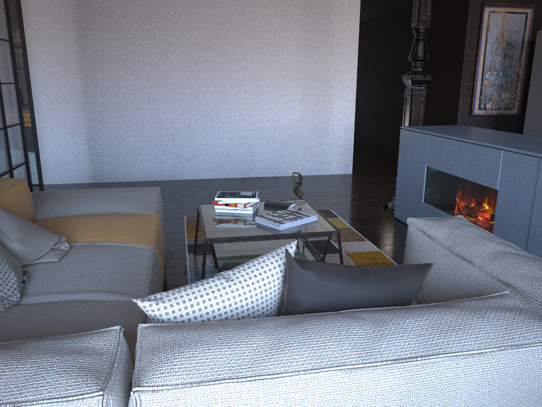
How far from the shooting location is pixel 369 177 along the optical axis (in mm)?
6198

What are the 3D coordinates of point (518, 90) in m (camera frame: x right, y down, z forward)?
(3.45, -1.62, 6.54)

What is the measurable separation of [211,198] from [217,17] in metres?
2.24

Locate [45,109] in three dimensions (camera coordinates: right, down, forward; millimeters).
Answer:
(-2642, -1129, 5493)

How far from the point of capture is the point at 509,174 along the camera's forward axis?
2.80m

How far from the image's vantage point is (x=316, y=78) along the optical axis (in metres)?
6.01

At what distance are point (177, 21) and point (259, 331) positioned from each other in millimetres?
5196

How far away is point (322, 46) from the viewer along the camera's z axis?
592 cm

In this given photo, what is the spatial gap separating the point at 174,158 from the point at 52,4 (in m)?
2.16

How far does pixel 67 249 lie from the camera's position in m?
2.26

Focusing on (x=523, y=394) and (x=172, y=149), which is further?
(x=172, y=149)

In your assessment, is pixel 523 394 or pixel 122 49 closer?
pixel 523 394

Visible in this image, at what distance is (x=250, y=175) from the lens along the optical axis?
243 inches

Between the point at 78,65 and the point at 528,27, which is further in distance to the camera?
the point at 528,27

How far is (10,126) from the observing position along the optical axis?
423 cm

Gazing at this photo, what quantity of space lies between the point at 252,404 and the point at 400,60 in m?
8.04

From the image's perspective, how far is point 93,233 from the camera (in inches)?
101

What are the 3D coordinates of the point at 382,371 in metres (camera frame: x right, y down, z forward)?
(0.24, 0.35, 1.01)

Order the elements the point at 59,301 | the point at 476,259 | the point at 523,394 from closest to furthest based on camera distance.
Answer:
the point at 523,394, the point at 476,259, the point at 59,301

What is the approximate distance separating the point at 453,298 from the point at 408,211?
256 cm

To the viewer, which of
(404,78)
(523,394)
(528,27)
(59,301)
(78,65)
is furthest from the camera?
(528,27)

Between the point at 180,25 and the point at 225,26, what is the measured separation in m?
0.53

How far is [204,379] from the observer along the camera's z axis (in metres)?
0.94
